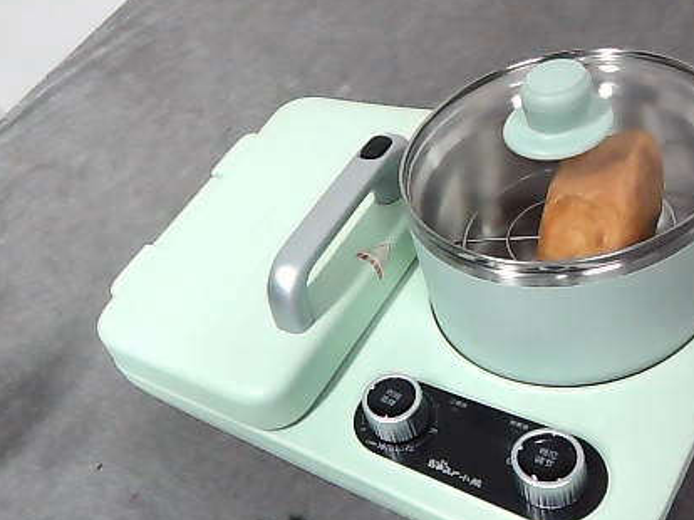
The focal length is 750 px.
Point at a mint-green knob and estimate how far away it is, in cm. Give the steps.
Position in the image: (562, 119)
Edges: (519, 95), (605, 134)
Apparent size = sqrt((605 - 519)^2 + (134 - 95)^2) = 94 px
Real size: about 4.4 cm
Depth = focal length * real size / apparent size = 750 * 4.4 / 94 = 35.1 cm
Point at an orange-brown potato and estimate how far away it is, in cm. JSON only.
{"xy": [604, 198], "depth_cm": 36.0}
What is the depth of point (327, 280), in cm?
43.8
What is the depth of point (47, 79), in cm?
95.5
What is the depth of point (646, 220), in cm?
35.9
